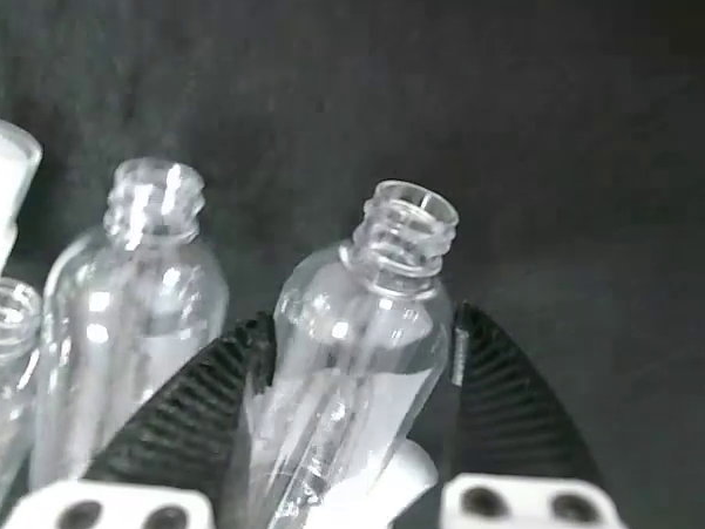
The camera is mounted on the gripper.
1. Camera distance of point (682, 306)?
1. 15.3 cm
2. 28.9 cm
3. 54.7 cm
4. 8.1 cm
1
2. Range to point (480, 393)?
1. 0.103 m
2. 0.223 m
1
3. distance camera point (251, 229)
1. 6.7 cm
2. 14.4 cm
2
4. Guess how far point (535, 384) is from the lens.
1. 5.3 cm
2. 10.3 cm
2
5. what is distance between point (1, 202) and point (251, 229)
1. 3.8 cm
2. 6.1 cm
2
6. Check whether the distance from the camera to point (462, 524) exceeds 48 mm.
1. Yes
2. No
1
